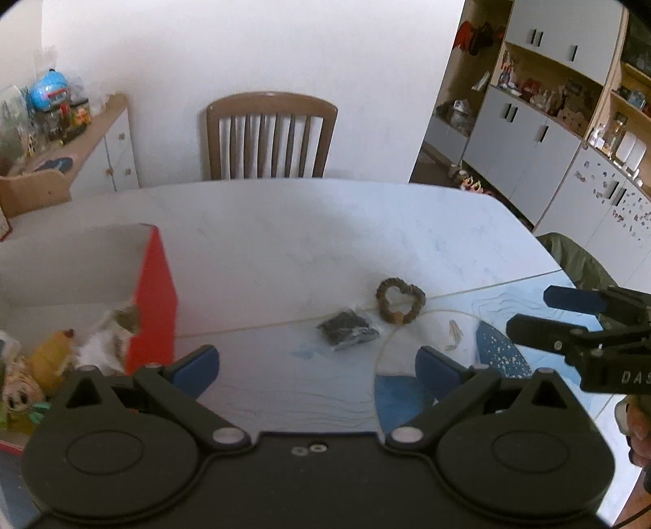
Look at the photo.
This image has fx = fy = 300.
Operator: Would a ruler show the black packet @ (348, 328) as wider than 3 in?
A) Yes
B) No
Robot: B)
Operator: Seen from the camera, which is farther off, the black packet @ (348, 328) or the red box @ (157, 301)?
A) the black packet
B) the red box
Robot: A)
